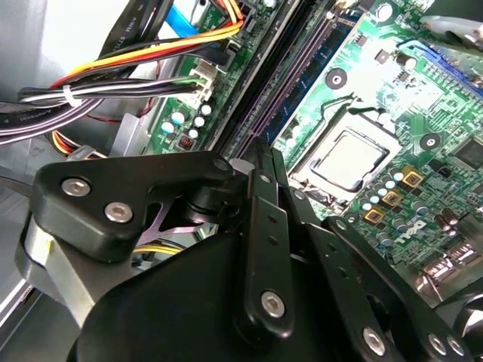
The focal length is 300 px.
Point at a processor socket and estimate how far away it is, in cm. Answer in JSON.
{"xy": [355, 147], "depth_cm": 18.8}
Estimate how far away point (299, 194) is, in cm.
12.8
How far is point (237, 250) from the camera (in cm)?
8.4
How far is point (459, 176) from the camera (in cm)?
20.0
